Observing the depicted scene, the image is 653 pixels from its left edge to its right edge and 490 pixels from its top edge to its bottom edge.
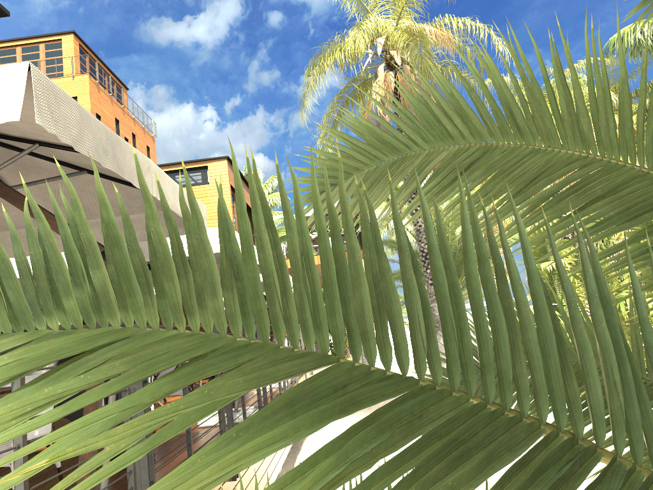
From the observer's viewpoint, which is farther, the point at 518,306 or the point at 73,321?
the point at 73,321

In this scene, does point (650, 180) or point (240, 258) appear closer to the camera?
point (240, 258)

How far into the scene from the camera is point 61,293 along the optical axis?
0.73 m

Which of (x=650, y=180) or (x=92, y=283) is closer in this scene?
(x=92, y=283)

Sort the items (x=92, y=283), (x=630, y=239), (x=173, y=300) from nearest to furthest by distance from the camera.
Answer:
(x=173, y=300)
(x=92, y=283)
(x=630, y=239)

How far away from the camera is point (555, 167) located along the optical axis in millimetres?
1311

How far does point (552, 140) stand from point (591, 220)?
0.27 m

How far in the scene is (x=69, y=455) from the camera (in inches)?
16.5

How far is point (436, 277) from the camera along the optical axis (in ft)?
2.18

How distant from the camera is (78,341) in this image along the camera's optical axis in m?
0.63

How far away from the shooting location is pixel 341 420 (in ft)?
52.7

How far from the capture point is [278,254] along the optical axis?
0.71m

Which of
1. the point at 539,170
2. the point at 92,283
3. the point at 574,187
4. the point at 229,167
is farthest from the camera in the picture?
the point at 229,167

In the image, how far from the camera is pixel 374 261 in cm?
70

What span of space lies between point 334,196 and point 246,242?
1298 millimetres

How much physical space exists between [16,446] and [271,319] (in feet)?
4.85

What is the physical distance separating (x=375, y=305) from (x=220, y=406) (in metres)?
0.21

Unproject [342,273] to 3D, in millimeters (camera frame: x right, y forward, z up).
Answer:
(19, 675, -47)

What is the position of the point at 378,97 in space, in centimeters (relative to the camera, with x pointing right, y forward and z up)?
(144, 1566, 379)

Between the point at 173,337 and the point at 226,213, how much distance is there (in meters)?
0.21

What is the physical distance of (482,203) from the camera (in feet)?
2.56

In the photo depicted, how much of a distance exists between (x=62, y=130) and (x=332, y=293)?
1805 millimetres

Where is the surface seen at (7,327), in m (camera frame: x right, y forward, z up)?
(-0.42, 0.75, -0.12)
